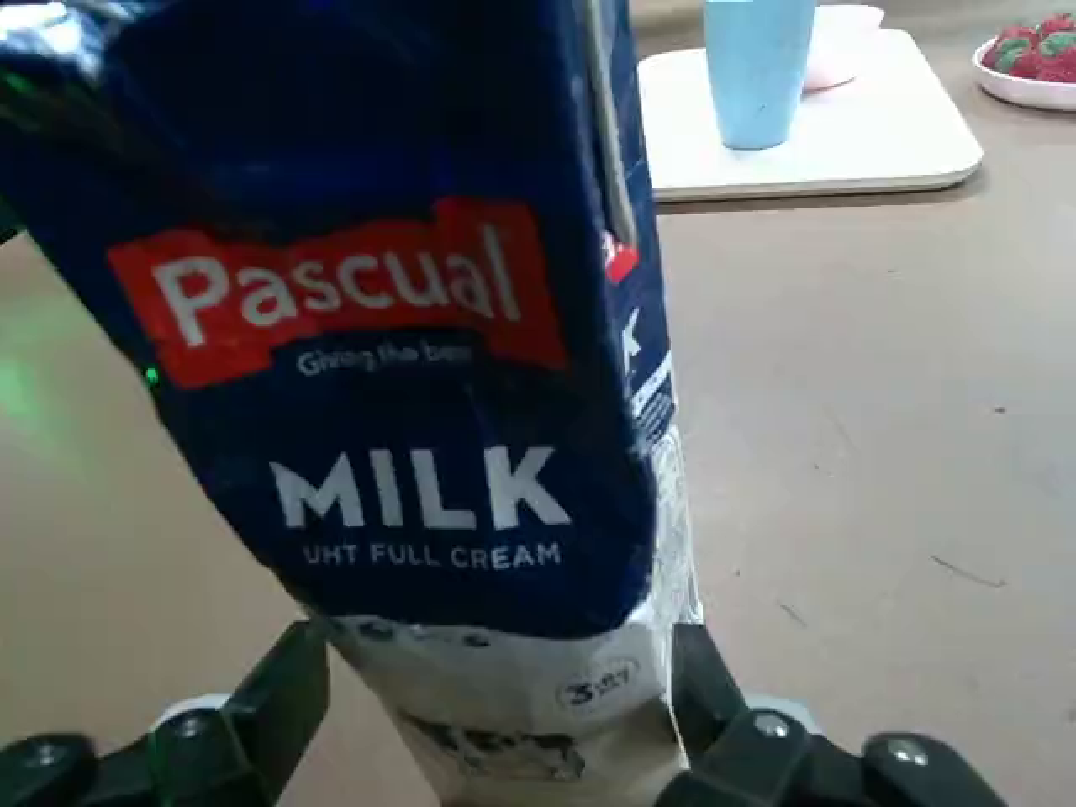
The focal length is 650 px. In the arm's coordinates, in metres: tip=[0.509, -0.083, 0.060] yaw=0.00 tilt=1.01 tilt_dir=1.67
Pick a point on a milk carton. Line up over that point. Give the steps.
Milk carton: at (421, 370)
Going straight down, the gripper lands at: (545, 744)
Error right in the image ≈ 0.010 m (as if seen from straight overhead; perspective puts the point's pixel left of the landing spot)
Error up in the image ≈ -0.021 m (as if seen from straight overhead; perspective puts the point's pixel above the landing spot)
Image right, in the arm's axes = (cos(yaw), sin(yaw)) = (cos(0.00), sin(0.00)) = (1.000, 0.000)
Image up, in the arm's axes = (-sin(yaw), cos(yaw)) = (0.000, 1.000)
Move = error right × image right + error up × image up = 0.010 × (1.000, 0.000) + (-0.021) × (0.000, 1.000) = (0.010, -0.021) m
New position = tip + move = (0.509, -0.083) + (0.010, -0.021) = (0.519, -0.104) m
Distance to move = √(0.010² + (-0.021)²) = 0.023 m
Lined up before the move (within 0.02 m)? 0.023 ≥ 0.02, so no
